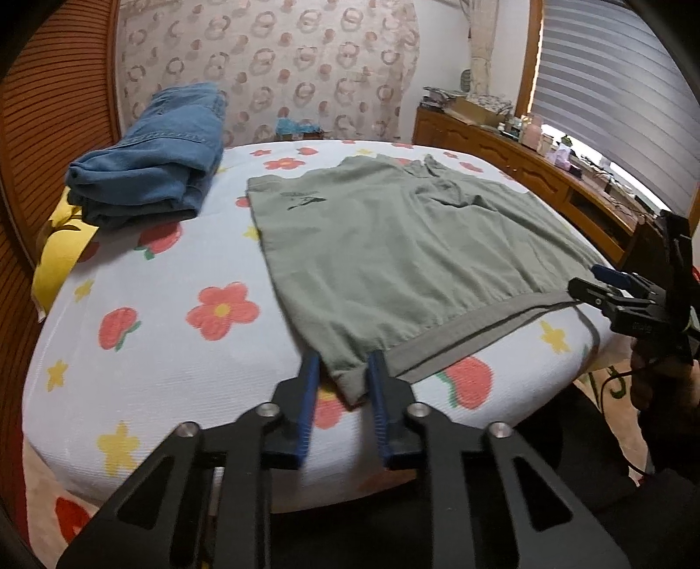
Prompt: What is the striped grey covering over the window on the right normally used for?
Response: It is used to block or control the light coming through the window and to give privacy.

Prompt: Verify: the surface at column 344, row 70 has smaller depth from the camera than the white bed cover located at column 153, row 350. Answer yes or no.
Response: no

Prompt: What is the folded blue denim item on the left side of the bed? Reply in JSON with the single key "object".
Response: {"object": "jeans"}

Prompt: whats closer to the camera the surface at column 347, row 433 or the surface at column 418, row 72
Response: The surface at column 347, row 433, it seems.

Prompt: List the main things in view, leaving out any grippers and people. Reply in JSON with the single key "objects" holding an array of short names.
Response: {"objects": ["folded jeans", "grey-green garment", "bed", "patterned bed cover", "yellow cloth", "patterned curtain", "window blind", "wooden cabinet", "slatted wooden panel"]}

